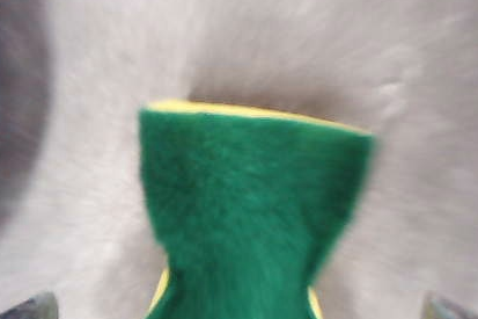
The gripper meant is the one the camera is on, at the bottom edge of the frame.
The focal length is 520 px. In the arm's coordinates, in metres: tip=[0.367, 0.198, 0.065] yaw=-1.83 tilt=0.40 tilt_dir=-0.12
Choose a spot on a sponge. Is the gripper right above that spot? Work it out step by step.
Sponge: at (240, 275)
Going straight down, the gripper lands at: (244, 296)
Error right in the picture ≈ -0.001 m
Error up in the picture ≈ 0.006 m
Picture right, in the arm's axes = (cos(yaw), sin(yaw)) = (cos(-1.83), sin(-1.83)) = (-0.256, -0.967)
Picture up, in the arm's axes = (-sin(yaw), cos(yaw)) = (0.967, -0.256)
Move = error right · picture right + error up · picture up = -0.001 · (-0.256, -0.967) + 0.006 · (0.967, -0.256) = (0.006, -0.001) m
Target = tip + move = (0.367, 0.198) + (0.006, -0.001) = (0.373, 0.197) m
Length of the move = √(0.006² + (-0.001)²) = 0.006 m
Lined up (within 0.02 m)? 0.006 < 0.02, so yes
